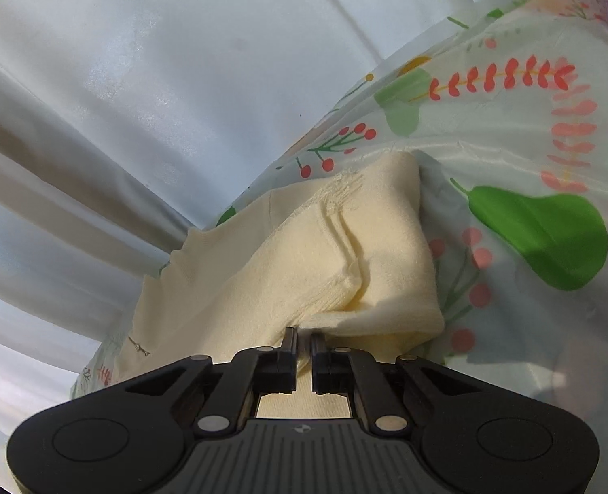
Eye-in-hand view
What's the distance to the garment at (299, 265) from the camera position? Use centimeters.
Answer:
about 17.1 centimeters
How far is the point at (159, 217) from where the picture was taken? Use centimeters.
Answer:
about 38.8 centimeters
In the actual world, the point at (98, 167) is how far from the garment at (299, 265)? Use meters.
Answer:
about 0.320 meters
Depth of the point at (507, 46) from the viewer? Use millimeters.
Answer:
about 163 millimeters
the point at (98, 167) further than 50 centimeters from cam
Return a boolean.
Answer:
false
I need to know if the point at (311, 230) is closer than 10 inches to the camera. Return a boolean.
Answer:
true
